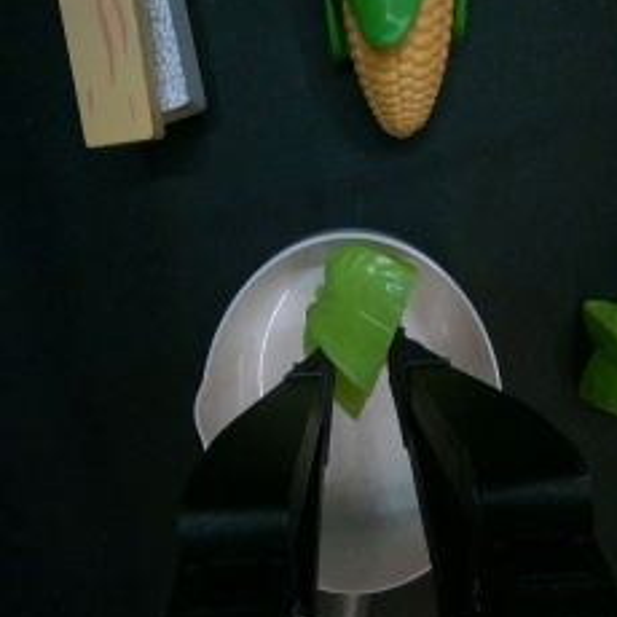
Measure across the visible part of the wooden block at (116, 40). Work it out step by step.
True size ≈ 2.7 cm
Edges: (67, 48), (149, 36)
Size in the image = √((149 - 67)² + (48 - 36)²) = 83 px
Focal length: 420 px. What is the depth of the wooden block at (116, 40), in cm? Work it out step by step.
Distance = focal length × true size / size in the image = 420 × 2.7 / 83 = 13.7 cm
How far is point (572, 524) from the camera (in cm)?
7.0
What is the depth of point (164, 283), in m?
0.191
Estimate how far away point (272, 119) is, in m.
0.176
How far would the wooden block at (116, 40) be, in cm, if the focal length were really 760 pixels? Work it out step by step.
Distance = focal length × true size / size in the image = 760 × 2.7 / 83 = 24.7 cm
